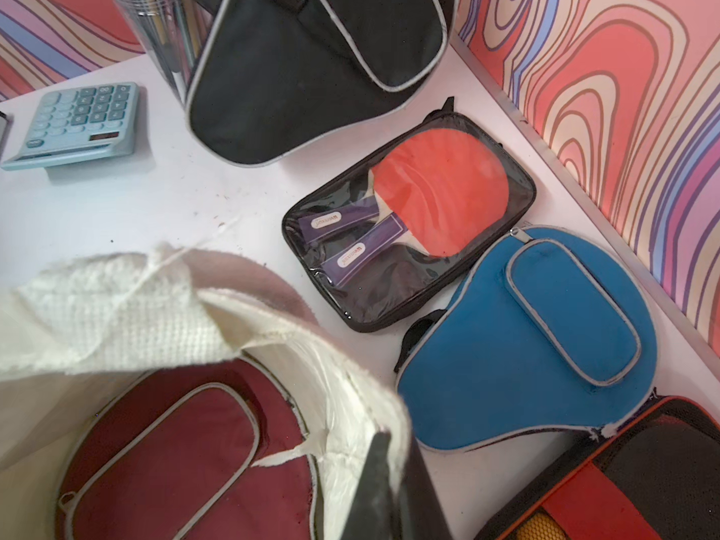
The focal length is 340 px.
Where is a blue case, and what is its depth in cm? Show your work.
Pixel: (536, 355)
Endpoints: (415, 346), (652, 323)
Size in the image = √((652 - 415)² + (346 - 323)²) = 238 px
Actual size ≈ 25.3 cm
Depth = focal length · actual size / size in the image = 340 · 25.3 / 238 = 36.1 cm
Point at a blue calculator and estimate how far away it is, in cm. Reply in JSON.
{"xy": [82, 128], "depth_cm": 41.9}
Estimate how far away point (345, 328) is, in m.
0.37
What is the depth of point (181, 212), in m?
0.41
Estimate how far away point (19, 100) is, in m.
0.46
